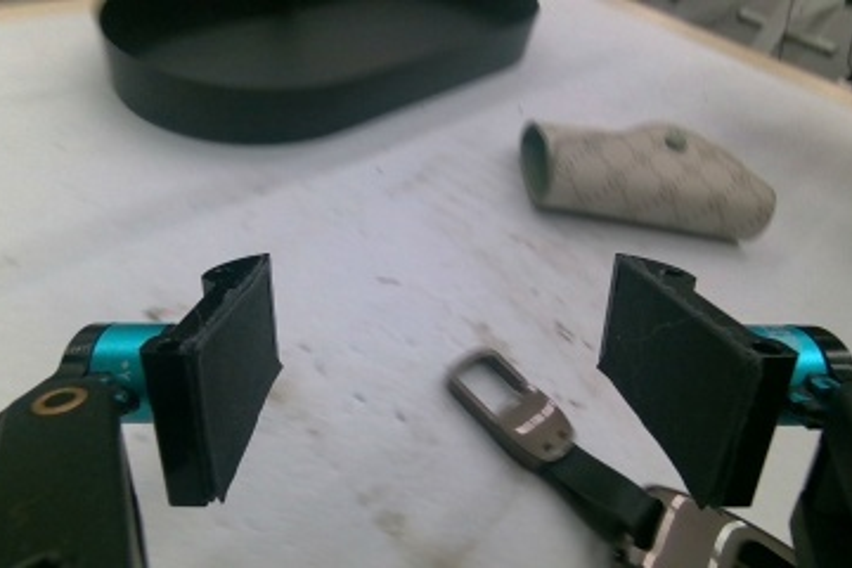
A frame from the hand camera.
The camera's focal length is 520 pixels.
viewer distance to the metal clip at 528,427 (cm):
15.9
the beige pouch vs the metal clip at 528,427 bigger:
beige pouch
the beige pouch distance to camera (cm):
22.8
